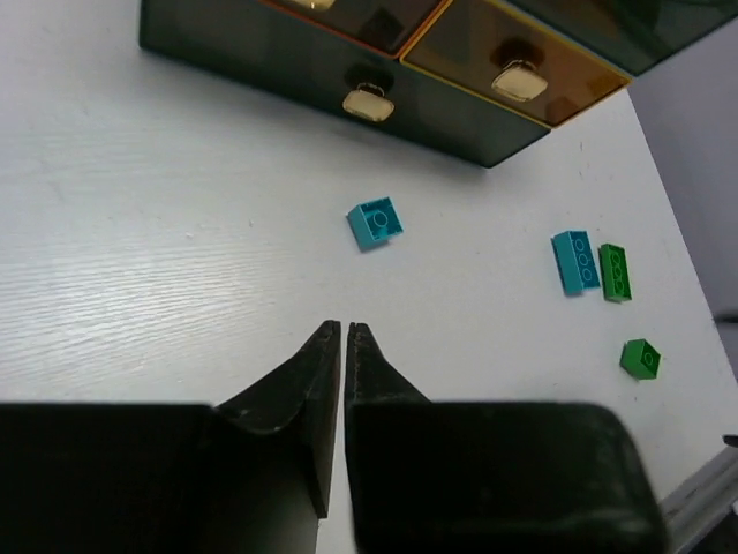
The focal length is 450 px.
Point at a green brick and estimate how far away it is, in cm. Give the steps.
Pixel: (639, 360)
Endpoints: (620, 359), (660, 359)
Apparent size = 660 − 620 = 40 px
True size ≈ 4.3 cm
Depth = focal length × true size ÷ apparent size = 450 × 4.3 ÷ 40 = 48.4 cm
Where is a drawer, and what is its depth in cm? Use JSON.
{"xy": [482, 46], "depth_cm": 30.8}
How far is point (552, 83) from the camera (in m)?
0.338
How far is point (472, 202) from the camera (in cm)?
44.6
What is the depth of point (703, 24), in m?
0.287
